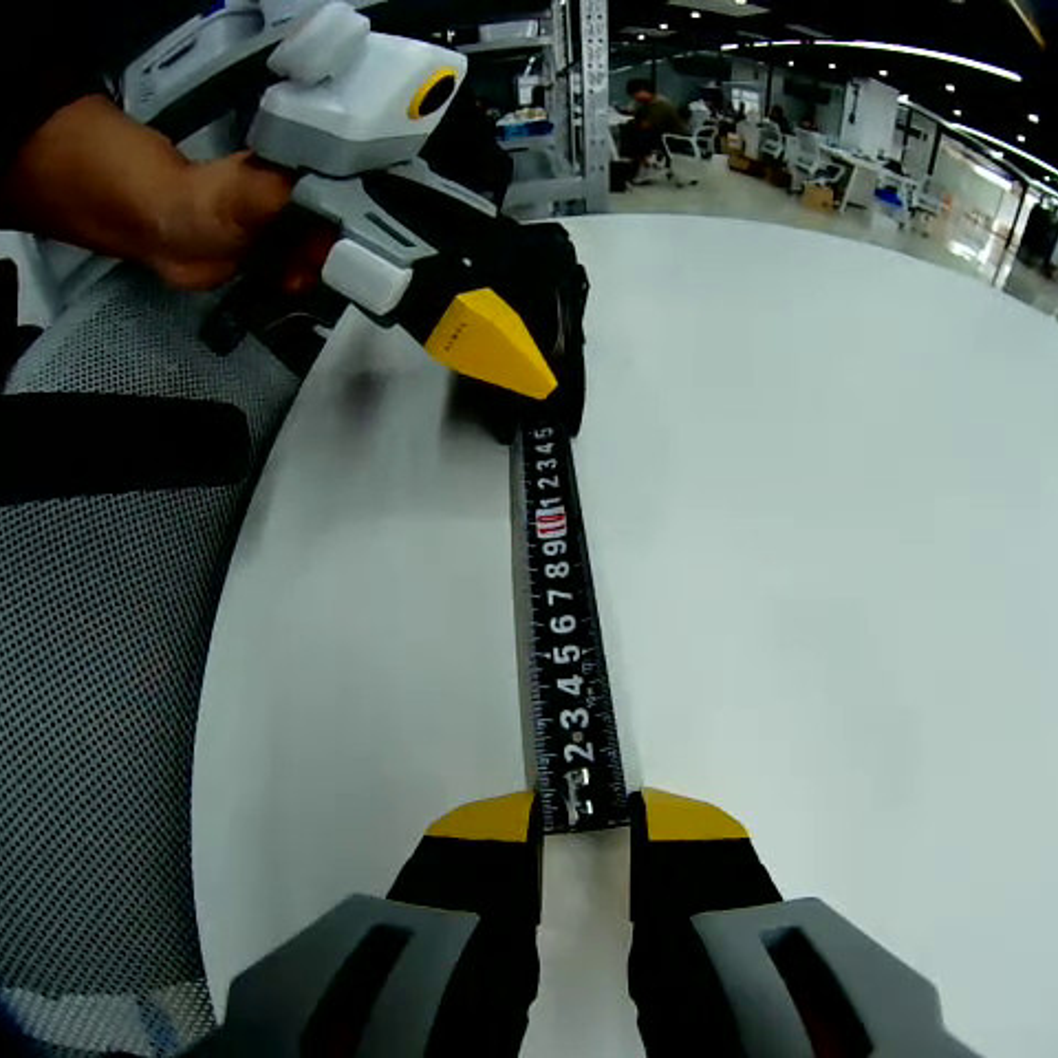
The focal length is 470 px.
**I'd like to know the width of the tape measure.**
2.1cm.

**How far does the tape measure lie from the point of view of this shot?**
10.8cm.

